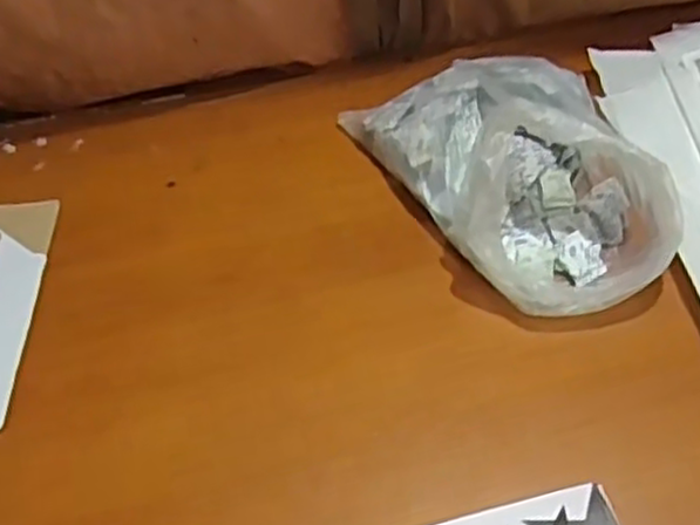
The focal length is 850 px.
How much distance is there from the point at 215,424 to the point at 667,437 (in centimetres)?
30.1

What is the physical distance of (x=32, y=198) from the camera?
71.6cm

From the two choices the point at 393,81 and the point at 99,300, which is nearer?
the point at 99,300

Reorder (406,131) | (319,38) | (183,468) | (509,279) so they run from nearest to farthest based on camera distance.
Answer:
(183,468) → (509,279) → (406,131) → (319,38)

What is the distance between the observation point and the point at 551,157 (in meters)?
0.684

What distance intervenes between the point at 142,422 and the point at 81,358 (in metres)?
0.075

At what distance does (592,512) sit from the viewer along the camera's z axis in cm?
42.1

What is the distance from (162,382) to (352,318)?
143 mm

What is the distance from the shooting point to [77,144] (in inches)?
29.83

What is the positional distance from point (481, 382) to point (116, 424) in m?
0.250

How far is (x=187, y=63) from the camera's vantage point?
0.765m

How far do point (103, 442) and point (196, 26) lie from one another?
0.359m

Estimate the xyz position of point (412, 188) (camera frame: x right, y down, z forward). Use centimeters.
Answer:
(5.0, -6.0, 68.6)

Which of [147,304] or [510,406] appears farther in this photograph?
[147,304]

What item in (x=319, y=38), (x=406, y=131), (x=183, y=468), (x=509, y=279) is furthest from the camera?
(x=319, y=38)

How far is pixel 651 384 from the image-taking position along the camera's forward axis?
1.882 feet

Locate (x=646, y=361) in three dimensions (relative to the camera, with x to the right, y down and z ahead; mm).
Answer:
(206, 69, 583)

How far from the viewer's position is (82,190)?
720 millimetres

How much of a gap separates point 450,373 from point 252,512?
164mm

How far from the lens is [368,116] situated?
72.5 cm

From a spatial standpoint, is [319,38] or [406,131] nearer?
[406,131]

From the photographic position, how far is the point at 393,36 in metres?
0.818

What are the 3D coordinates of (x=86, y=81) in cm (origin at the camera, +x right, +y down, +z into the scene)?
(-23.6, -16.2, 76.7)
